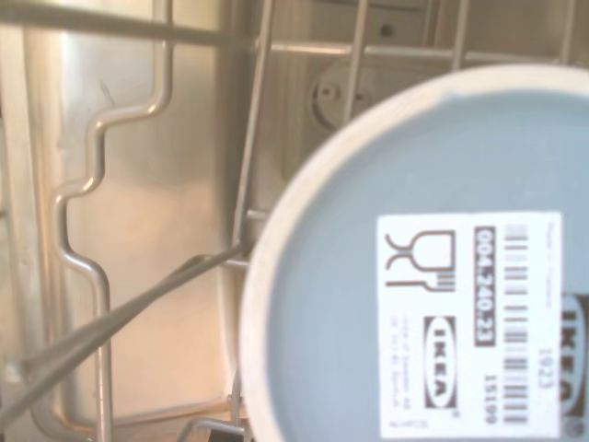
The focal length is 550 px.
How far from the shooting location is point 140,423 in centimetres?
33.2

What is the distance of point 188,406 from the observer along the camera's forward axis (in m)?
0.334

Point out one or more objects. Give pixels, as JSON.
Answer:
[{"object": "rack", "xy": [83, 230]}]
